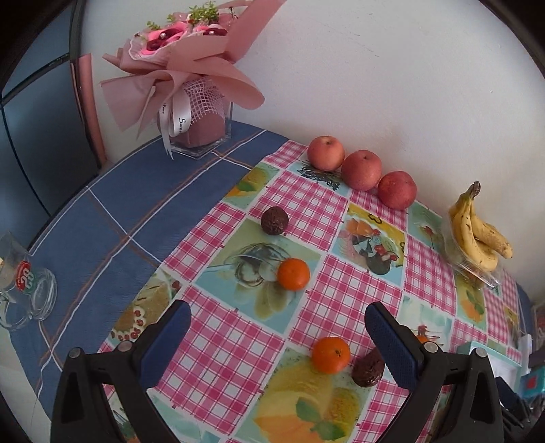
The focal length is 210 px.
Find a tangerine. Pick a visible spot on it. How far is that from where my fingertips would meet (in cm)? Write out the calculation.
Where the fingertips would meet: at (275, 294), depth ≈ 13.1 cm
Tangerine: at (294, 273), depth ≈ 21.6 cm
Forward = object depth − fingertip depth = 21.6 − 13.1 = 8.5 cm
Right of the fingertips ≈ 1.9 cm
Down from the fingertips ≈ 0.0 cm
Straight-line distance = √(forward² + right² + down²) = √(8.5² + 1.9² + 0.0²) = 8.7 cm
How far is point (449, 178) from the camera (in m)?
0.31
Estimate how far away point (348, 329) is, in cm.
21.3
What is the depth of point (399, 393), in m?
0.17
